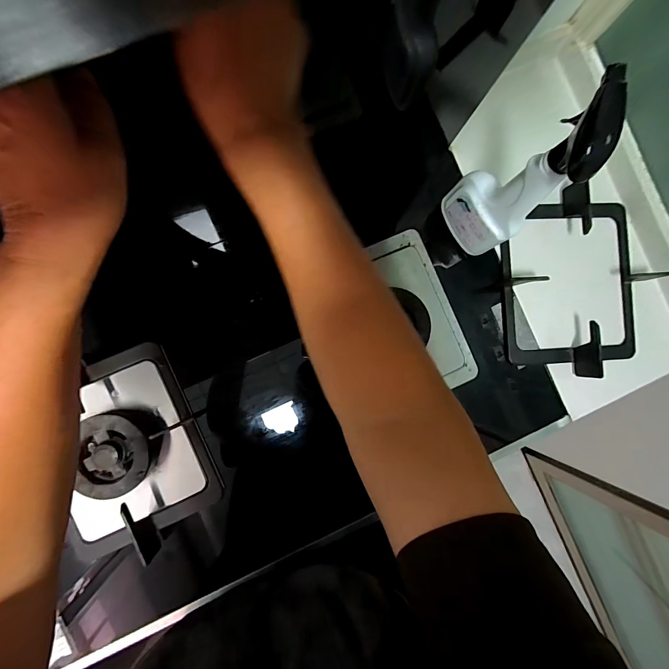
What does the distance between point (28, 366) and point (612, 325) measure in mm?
763

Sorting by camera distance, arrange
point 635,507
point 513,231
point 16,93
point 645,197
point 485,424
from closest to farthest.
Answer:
point 16,93 → point 513,231 → point 645,197 → point 635,507 → point 485,424

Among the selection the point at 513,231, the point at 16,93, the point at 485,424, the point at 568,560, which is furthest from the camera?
the point at 568,560

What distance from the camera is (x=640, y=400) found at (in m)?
0.945

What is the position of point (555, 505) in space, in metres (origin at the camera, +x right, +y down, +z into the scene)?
(0.934, 0.727, 1.415)

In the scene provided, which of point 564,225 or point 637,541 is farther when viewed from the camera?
point 637,541

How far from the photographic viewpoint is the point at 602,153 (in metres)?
0.314

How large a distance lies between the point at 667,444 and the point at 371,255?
904 millimetres

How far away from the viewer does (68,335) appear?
0.204 metres

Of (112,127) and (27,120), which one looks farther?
(112,127)

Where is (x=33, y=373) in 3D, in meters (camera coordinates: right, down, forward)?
(-0.172, 0.023, 0.191)

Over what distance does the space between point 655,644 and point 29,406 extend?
1.830 metres

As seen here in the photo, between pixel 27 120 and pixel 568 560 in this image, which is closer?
pixel 27 120

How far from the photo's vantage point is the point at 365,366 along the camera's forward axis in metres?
0.251

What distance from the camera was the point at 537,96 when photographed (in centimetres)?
62.8

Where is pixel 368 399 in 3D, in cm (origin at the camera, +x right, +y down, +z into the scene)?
(2.5, 4.8, 24.7)

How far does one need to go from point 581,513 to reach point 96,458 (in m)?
1.540

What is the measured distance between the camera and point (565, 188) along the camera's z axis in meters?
0.568

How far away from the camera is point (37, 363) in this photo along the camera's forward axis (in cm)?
19.2

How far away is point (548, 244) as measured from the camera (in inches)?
24.57

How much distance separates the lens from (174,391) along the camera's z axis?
522 mm

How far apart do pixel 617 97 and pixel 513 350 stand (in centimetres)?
35.7

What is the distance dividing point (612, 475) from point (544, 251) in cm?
88.9
